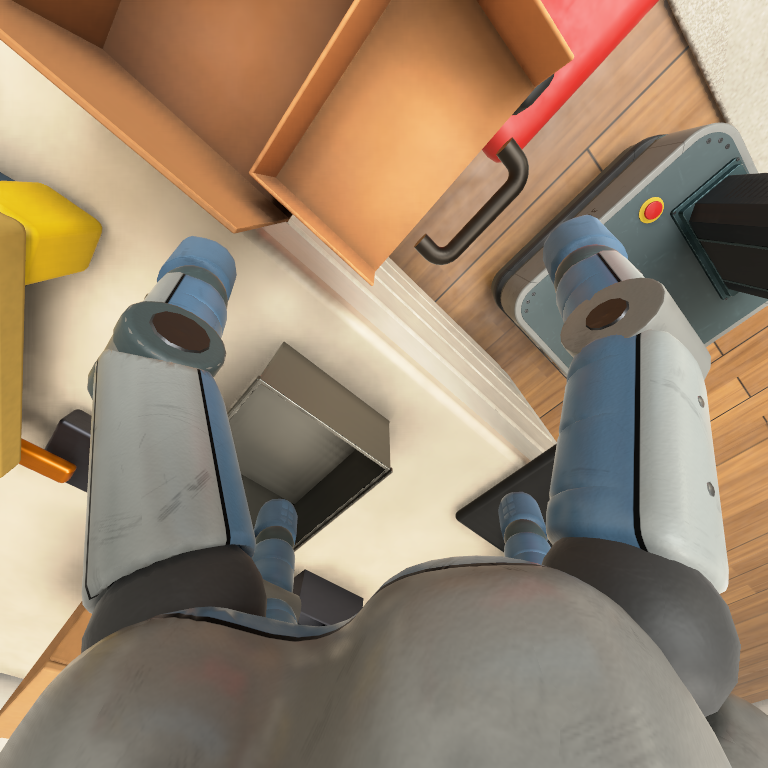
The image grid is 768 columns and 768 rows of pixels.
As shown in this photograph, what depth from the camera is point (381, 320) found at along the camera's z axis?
0.386 metres

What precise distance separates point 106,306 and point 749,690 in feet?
13.532

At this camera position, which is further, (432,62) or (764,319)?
(764,319)

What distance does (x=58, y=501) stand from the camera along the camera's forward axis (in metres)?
0.338

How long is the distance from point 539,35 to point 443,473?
29.6 centimetres

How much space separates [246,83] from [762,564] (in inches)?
105.06

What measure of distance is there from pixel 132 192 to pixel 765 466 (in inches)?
82.48

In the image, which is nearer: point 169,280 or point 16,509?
point 169,280

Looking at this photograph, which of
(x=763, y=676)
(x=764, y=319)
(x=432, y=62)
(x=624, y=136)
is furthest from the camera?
(x=763, y=676)

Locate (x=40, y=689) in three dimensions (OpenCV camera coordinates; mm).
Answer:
(-265, 236, 259)

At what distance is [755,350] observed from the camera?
111.0 centimetres

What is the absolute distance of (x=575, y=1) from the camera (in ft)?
1.248

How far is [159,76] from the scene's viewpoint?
18.0cm

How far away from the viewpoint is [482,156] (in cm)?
85.0

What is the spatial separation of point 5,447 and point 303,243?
0.968 feet

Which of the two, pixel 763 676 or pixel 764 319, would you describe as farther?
pixel 763 676

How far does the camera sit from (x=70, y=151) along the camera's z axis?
0.198 m

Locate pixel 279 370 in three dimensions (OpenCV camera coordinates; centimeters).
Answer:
(-7.0, -0.9, 22.5)

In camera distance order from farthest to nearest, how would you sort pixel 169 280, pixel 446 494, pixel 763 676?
pixel 763 676, pixel 446 494, pixel 169 280

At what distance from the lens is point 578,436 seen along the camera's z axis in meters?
0.058

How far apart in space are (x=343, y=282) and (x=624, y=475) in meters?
0.364

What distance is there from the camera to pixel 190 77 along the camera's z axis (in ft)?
0.592

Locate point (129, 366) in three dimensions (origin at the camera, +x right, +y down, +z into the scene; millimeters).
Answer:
(-48, -3, 63)
